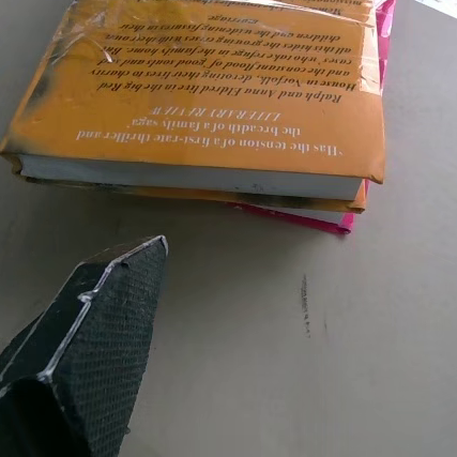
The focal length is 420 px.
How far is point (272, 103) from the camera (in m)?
0.15
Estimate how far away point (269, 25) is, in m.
0.17
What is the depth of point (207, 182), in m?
0.14
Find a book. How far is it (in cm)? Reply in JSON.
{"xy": [223, 60], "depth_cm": 15.6}
